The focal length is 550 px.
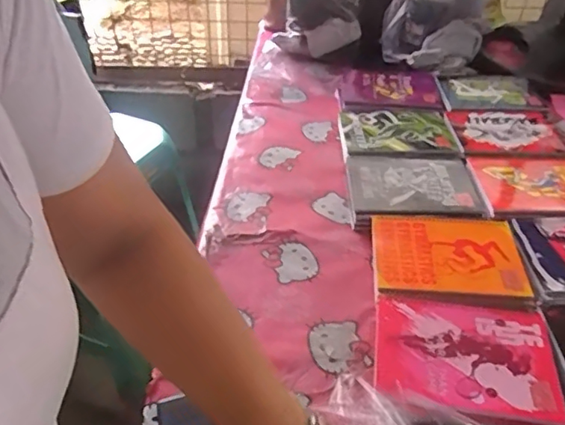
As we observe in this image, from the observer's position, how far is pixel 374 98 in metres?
1.109

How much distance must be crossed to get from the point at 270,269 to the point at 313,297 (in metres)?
0.077

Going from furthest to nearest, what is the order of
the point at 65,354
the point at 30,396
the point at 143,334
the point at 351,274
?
the point at 351,274
the point at 143,334
the point at 65,354
the point at 30,396

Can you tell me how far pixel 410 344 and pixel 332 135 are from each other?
1.653 ft

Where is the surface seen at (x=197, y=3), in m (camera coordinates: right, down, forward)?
(-0.235, -0.578, 1.521)

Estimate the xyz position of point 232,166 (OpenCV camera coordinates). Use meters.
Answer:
(-0.089, -0.081, 0.967)

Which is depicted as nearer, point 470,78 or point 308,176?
point 308,176

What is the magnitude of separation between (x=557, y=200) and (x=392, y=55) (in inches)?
22.16

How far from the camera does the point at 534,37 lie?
132.2 centimetres

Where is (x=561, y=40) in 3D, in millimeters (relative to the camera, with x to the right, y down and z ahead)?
(651, -400, 1283)

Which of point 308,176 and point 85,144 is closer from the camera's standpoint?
point 85,144

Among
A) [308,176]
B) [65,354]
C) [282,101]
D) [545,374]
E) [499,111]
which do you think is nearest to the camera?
[65,354]

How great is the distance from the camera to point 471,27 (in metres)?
1.244

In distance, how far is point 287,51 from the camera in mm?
1308

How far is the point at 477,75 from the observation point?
1175 millimetres

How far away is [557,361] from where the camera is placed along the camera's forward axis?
0.624 metres

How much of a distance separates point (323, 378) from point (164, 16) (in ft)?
4.084

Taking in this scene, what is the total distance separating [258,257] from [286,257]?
0.041m

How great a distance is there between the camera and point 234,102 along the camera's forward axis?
64.86 inches

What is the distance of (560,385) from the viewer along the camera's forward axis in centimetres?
59.9

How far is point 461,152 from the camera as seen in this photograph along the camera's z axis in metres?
0.954

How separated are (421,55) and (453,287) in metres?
0.685

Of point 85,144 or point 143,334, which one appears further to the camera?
point 143,334
